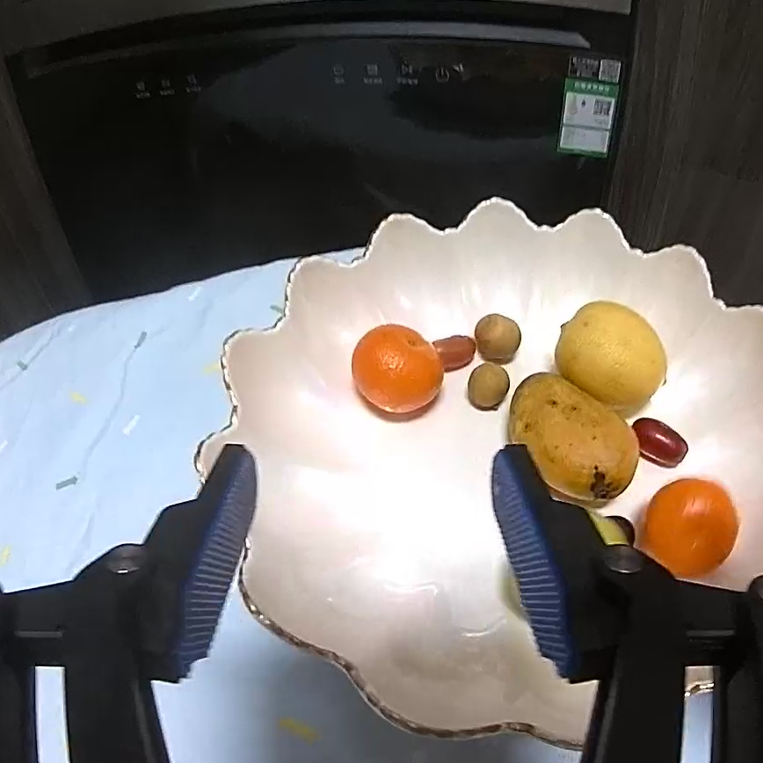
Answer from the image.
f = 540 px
Question: Relative to the white scalloped bowl at (377,563), how far left/right, up/down and forward/back is the big orange at (396,369), using the camera's directions? Give it in centimetres. Roughly is fine.
Answer: Right by 1 cm, then up by 8 cm, then forward by 4 cm.

Question: Is the big orange at (396,369) too wide to fit between the fingers when they open to 6 cm? (Y/N)
Answer: N.

